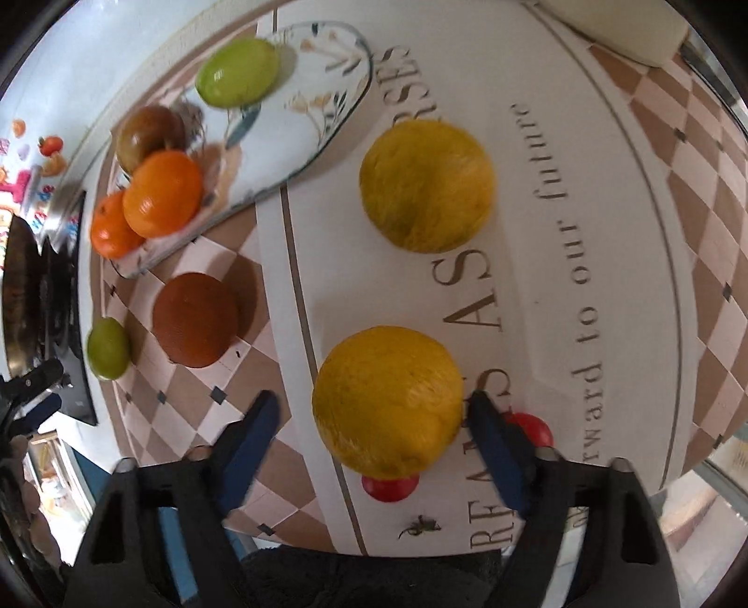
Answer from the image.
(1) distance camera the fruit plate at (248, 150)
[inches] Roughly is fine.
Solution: 6 inches.
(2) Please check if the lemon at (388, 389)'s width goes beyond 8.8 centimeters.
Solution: No.
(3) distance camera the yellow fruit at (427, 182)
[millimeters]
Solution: 87 millimeters.
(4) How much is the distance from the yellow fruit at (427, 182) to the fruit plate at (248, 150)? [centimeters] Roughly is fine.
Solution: 14 centimeters.
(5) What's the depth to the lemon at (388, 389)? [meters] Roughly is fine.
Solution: 0.09 meters.
